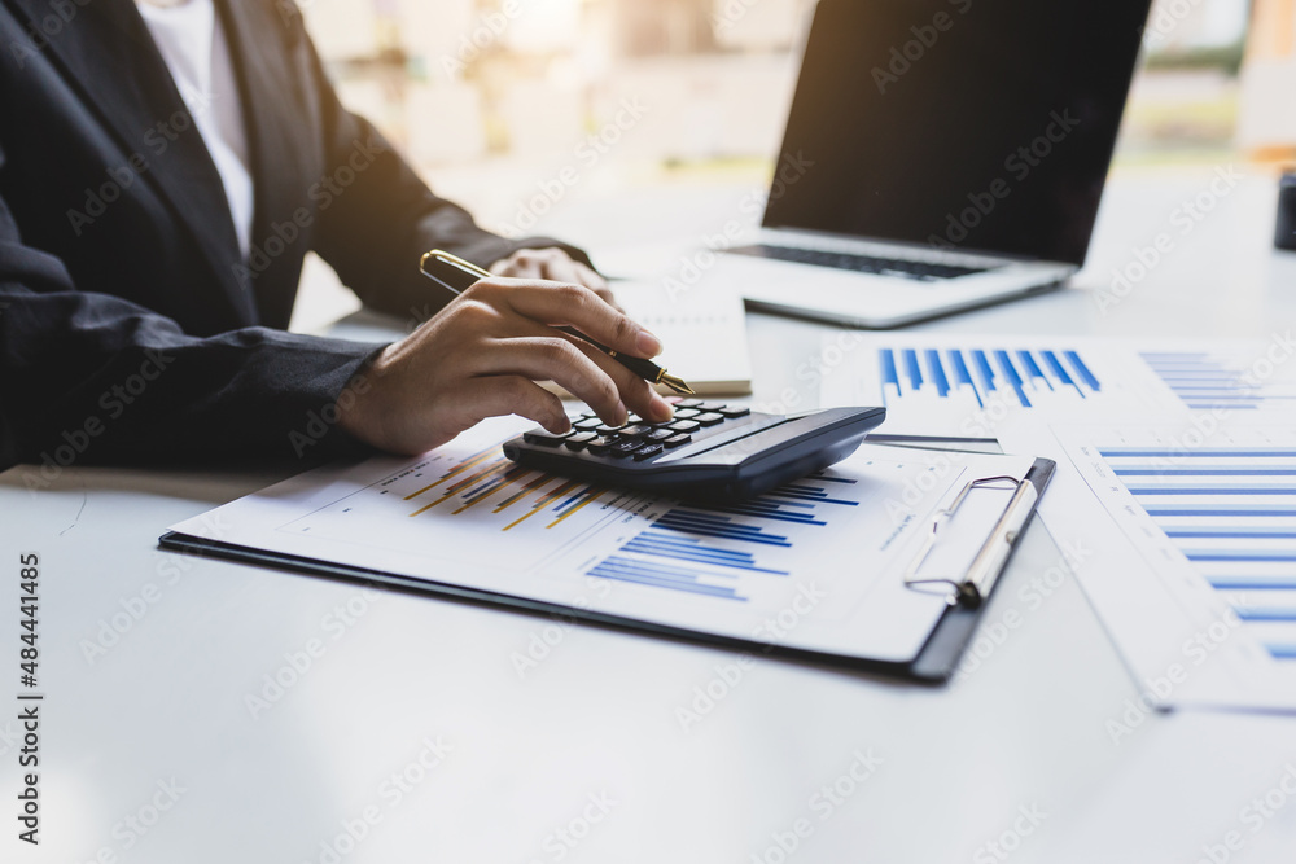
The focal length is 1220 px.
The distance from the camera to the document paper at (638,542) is 438 mm.
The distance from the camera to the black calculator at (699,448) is 473 mm.
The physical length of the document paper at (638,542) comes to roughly 297 mm.
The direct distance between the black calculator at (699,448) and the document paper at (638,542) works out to 53 mm.
